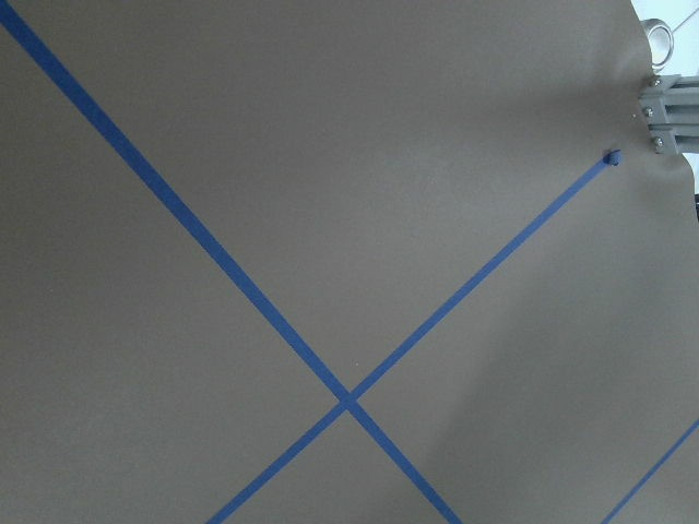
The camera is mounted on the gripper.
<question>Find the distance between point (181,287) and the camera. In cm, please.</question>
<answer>34.0 cm.</answer>
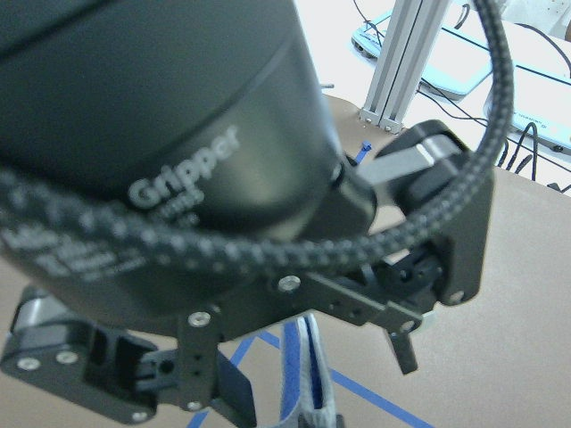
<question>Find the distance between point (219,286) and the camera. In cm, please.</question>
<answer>9.4 cm.</answer>
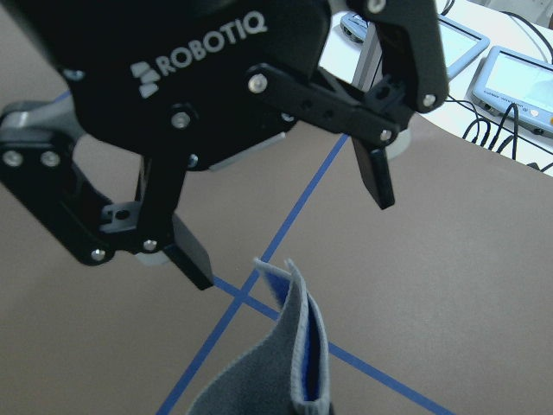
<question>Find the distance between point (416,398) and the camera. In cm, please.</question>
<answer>40.2 cm.</answer>
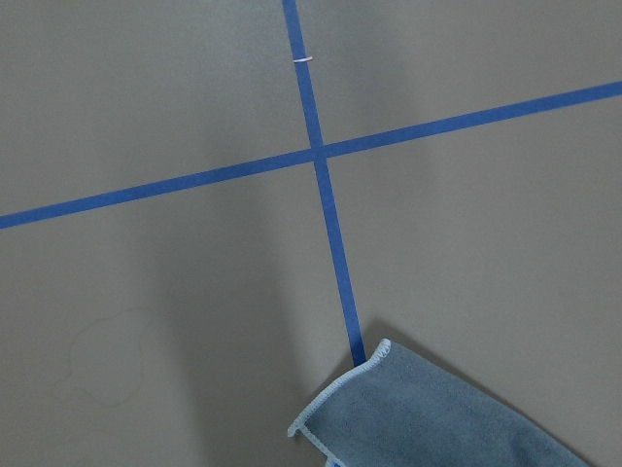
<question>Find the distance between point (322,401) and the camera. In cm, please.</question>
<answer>34.0 cm.</answer>
